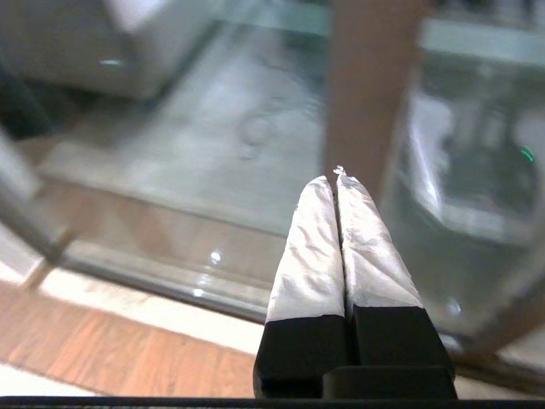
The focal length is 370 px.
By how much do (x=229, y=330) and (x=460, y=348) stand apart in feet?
2.455

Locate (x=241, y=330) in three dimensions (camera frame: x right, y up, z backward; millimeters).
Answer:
(-105, -436, -1276)

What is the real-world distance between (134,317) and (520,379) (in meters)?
1.251

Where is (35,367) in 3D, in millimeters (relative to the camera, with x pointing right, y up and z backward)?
(-791, -547, -1276)

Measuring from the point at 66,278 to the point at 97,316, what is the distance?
21.5cm

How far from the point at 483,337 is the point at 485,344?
5.4 cm

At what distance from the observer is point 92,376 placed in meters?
1.240

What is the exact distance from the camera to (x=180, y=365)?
1233 mm

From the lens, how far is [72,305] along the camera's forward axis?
138.4cm

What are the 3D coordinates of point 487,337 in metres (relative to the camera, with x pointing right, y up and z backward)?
(0.548, -0.337, -0.889)

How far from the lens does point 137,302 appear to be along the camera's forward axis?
4.479 feet

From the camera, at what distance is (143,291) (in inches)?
53.64

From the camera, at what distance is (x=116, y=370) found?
4.086 ft

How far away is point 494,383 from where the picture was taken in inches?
39.18

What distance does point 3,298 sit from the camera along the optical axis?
1.425 m

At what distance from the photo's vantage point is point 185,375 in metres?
1.208

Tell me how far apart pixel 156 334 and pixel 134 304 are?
0.477ft

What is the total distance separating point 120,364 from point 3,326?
0.473 meters
